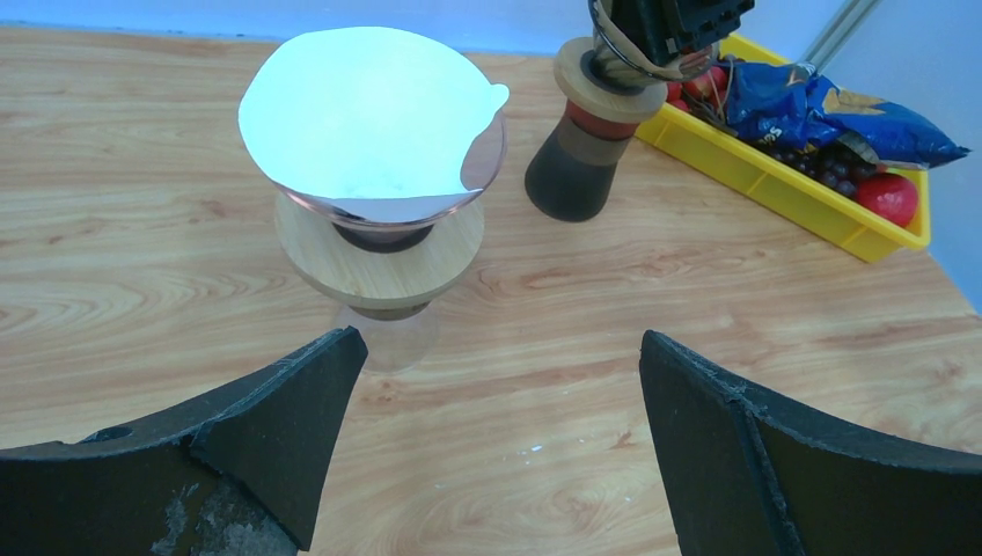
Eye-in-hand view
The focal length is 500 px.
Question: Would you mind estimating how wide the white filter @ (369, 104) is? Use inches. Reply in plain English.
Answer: Looks like 3.8 inches.

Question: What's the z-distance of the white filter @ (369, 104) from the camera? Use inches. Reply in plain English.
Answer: Roughly 8.6 inches.

